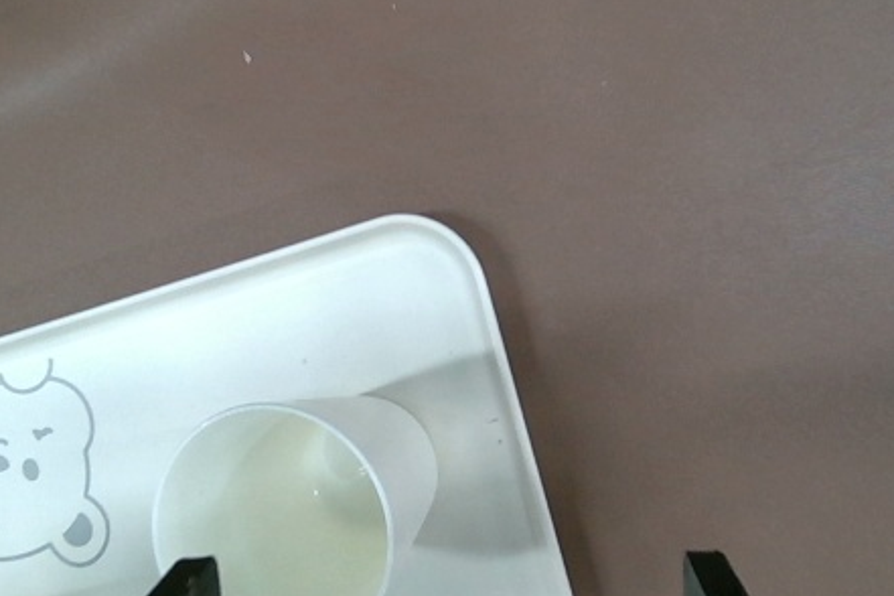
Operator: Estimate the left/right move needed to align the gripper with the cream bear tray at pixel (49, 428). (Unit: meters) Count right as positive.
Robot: -0.185
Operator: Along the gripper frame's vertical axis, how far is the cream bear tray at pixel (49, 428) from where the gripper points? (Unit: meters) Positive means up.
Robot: -0.025
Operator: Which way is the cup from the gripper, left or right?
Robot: left
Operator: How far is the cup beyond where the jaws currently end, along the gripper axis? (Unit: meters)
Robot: 0.147
